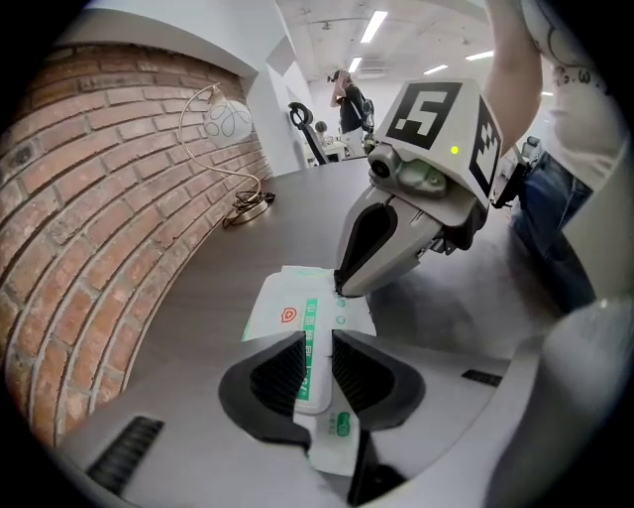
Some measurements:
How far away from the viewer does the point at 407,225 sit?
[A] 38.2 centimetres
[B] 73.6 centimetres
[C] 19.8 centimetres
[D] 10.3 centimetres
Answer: D
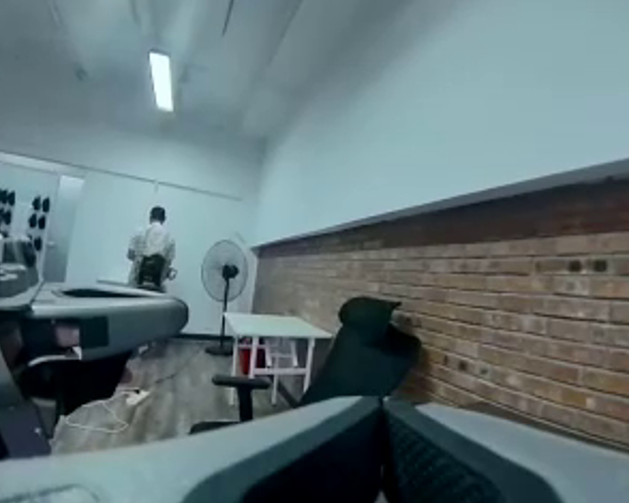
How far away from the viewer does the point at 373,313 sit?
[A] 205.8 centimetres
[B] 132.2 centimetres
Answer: B
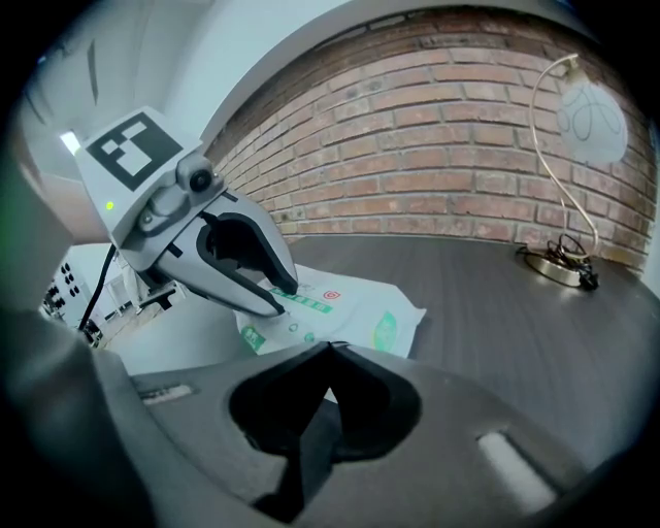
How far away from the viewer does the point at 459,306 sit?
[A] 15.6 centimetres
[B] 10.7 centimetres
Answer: A
